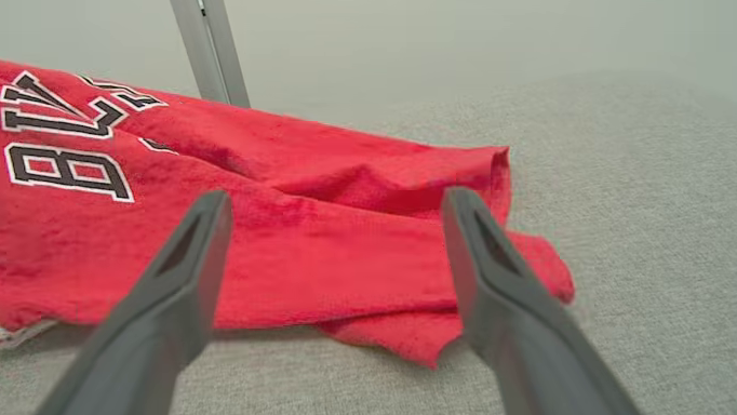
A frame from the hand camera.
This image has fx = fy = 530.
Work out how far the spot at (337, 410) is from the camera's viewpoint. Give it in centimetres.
I'd say 24.2 cm.
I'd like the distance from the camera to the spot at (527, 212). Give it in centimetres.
It's about 33.9 cm away.
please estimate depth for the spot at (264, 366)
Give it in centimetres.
It's roughly 26.1 cm from the lens.
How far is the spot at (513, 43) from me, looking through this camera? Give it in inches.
32.4 in, roughly.
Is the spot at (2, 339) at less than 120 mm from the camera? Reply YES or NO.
NO.
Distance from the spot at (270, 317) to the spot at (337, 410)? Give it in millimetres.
About 57 mm.
